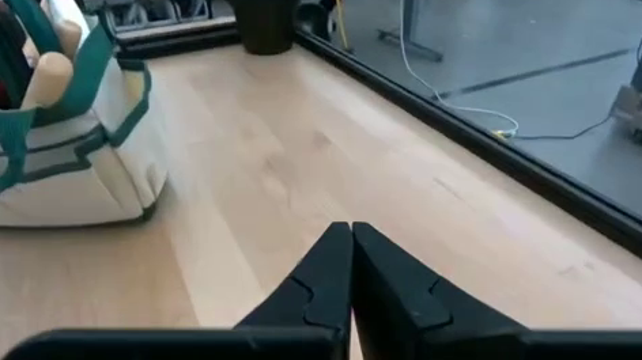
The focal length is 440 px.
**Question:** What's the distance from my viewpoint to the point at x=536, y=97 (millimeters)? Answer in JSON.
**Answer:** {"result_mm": 2564}

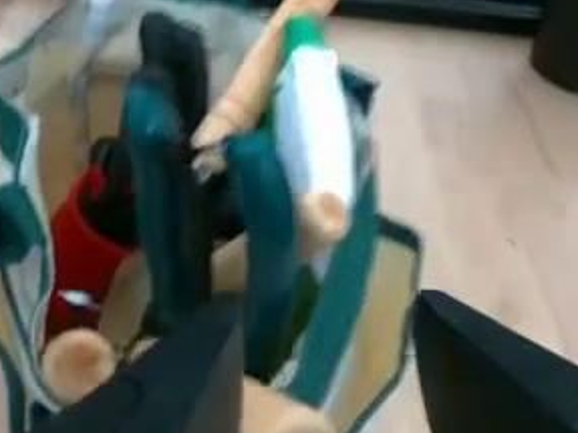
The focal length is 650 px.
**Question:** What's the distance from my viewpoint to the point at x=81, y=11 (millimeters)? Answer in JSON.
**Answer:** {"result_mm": 266}

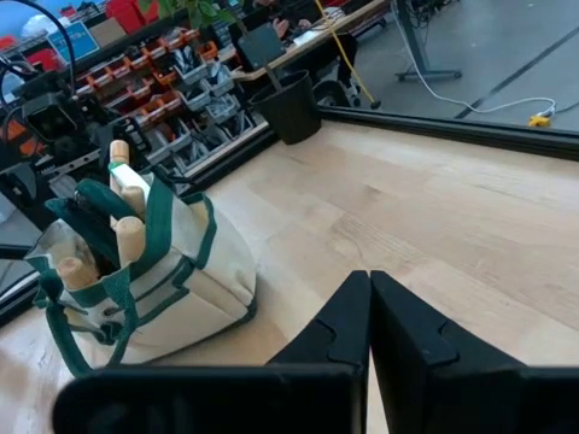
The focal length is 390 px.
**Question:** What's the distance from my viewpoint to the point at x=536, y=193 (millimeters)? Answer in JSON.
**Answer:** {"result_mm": 317}

